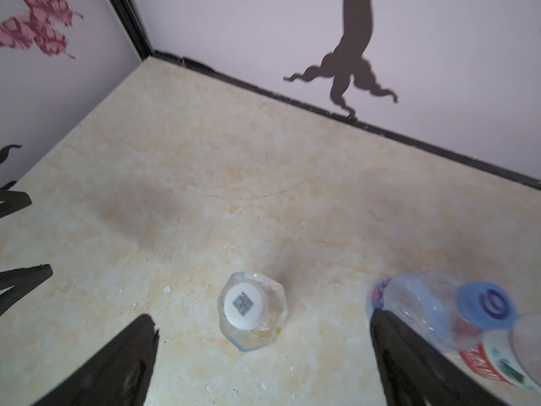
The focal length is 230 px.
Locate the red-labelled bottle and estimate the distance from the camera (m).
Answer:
(478, 362), 0.271 m

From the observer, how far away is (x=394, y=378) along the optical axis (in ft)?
0.286

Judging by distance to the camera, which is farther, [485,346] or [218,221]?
[218,221]

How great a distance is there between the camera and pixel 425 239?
39.1 cm

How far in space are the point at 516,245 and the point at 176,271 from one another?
56.0 cm

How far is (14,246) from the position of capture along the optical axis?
0.424m

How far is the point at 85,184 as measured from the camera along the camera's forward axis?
47.4 centimetres

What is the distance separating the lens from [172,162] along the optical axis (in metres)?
0.484

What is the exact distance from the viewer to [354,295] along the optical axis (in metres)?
0.362

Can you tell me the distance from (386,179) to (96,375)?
1.546ft

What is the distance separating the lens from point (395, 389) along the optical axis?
0.085 metres

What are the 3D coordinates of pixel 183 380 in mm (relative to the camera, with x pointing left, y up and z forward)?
(125, -235, 327)

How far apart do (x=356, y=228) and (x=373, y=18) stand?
0.334 m

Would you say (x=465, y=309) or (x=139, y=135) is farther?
(x=139, y=135)

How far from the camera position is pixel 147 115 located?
0.545 m

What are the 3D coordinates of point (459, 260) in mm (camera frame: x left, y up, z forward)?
(-302, -85, 375)

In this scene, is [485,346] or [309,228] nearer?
[485,346]

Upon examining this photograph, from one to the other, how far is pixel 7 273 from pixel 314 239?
367mm
